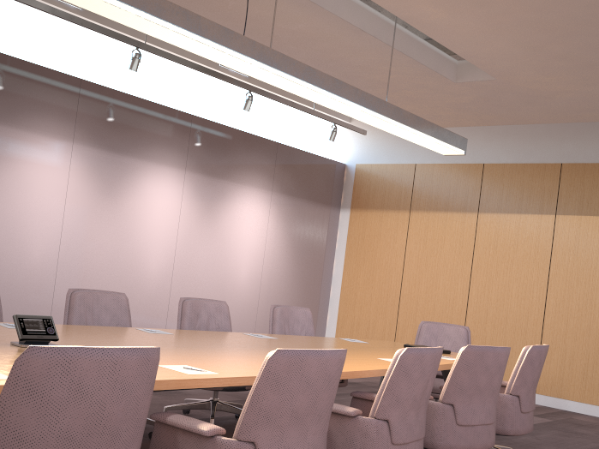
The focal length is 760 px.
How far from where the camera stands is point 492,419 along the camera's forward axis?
448cm

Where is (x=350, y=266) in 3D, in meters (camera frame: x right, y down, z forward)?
(0.78, 0.64, 11.44)

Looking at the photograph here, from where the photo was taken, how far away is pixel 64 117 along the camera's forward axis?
26.8 feet

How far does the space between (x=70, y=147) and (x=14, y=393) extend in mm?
6518

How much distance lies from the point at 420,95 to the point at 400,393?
4363 millimetres

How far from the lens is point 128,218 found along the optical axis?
8.81m

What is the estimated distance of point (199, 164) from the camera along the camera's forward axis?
9564 millimetres

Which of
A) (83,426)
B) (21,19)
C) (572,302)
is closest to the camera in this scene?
(83,426)

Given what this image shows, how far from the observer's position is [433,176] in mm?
10705

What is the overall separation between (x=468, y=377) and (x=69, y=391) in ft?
9.04

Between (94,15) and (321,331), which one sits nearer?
(94,15)

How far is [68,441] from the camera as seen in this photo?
214 cm

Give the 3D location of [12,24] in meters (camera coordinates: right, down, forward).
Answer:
(-2.94, -2.04, 8.04)

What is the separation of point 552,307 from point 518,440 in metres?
3.02

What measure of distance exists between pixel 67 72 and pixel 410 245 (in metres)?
5.09

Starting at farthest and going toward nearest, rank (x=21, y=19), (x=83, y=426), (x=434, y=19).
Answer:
(x=21, y=19)
(x=434, y=19)
(x=83, y=426)

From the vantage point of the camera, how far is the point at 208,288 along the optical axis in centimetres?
976

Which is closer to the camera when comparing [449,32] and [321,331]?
[449,32]

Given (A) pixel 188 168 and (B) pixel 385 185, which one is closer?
(A) pixel 188 168

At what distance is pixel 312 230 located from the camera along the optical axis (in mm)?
11248

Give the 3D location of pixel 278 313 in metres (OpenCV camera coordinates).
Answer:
(-0.18, 0.78, 6.64)

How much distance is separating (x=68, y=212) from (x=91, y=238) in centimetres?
40

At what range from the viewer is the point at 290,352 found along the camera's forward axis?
109 inches
